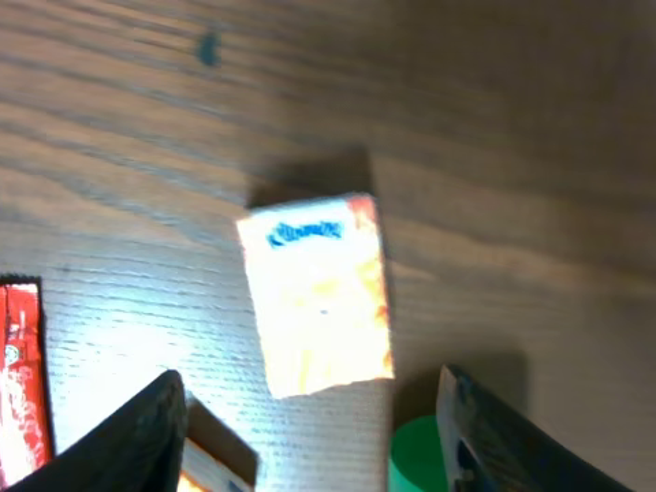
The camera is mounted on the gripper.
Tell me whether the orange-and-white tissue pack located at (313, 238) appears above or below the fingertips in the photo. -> Above
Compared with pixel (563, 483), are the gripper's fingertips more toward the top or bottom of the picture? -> Top
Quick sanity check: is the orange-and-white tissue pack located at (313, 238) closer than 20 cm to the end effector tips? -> Yes
